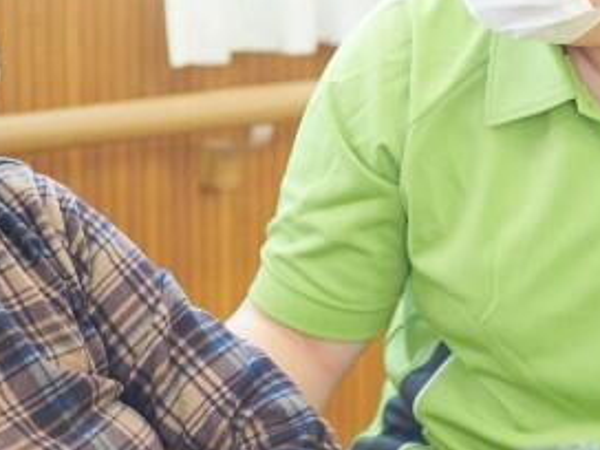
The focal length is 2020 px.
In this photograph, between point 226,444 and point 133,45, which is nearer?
point 226,444

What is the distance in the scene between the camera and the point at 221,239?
8.81 feet

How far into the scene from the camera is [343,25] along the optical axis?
8.62ft

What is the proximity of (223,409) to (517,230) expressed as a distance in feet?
0.99

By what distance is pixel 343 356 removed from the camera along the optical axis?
187cm

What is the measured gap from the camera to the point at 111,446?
161 centimetres

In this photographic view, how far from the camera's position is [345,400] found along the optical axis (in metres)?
2.87

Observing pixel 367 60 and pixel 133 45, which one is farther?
pixel 133 45

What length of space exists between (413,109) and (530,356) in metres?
0.24

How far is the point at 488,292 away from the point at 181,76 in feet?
2.91

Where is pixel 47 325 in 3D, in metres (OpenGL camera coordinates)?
(-0.20, -0.08, -1.62)

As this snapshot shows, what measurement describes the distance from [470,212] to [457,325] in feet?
0.35

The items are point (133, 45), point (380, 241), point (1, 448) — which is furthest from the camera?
point (133, 45)

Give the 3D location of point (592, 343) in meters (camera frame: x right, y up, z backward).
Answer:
(0.25, -0.10, -1.76)

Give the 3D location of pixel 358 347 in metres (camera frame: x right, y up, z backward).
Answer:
(0.05, -0.11, -1.88)

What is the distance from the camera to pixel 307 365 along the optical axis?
1.85 metres

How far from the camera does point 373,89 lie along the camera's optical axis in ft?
5.94

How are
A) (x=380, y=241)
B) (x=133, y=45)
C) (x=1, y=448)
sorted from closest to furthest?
(x=1, y=448), (x=380, y=241), (x=133, y=45)

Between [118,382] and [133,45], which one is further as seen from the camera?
[133,45]

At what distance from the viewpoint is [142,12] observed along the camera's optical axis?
2514mm

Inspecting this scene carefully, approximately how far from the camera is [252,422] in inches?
65.8

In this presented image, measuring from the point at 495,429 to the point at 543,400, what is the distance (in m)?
0.05

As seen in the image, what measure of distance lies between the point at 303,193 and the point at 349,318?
0.12 meters
